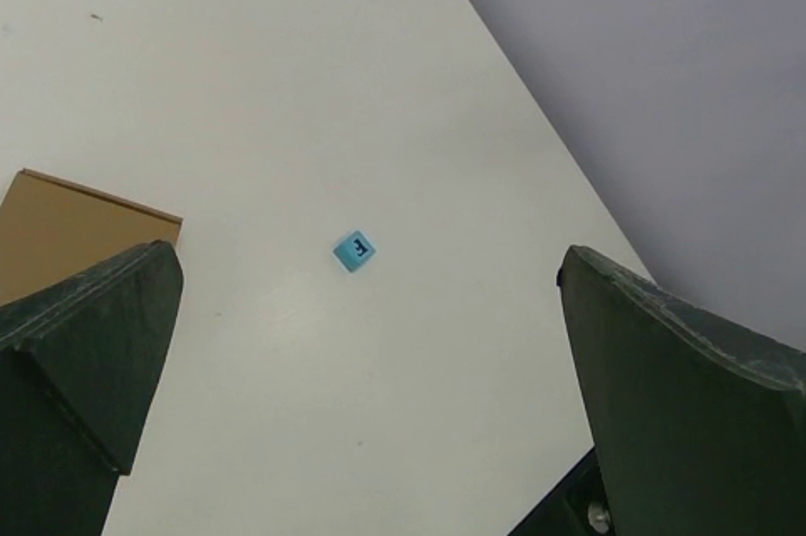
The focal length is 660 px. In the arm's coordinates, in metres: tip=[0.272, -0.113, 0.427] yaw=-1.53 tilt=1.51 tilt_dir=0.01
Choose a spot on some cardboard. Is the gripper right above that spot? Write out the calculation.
Cardboard: at (54, 226)
Going straight down, the gripper lands at: (73, 506)
Offset right in the picture: about -0.070 m
Offset up in the picture: about 0.188 m
Picture right, in the arm's axes = (cos(yaw), sin(yaw)) = (cos(-1.53), sin(-1.53)) = (0.041, -0.999)
Picture up, in the arm's axes = (-sin(yaw), cos(yaw)) = (0.999, 0.041)
Move = offset right * picture right + offset up * picture up = -0.070 * (0.041, -0.999) + 0.188 * (0.999, 0.041) = (0.185, 0.078) m
Target = tip + move = (0.272, -0.113) + (0.185, 0.078) = (0.457, -0.035) m
Length of the move = sqrt(0.185^2 + 0.078^2) = 0.201 m
Lined up (within 0.02 m)? 0.201 >= 0.02, so no
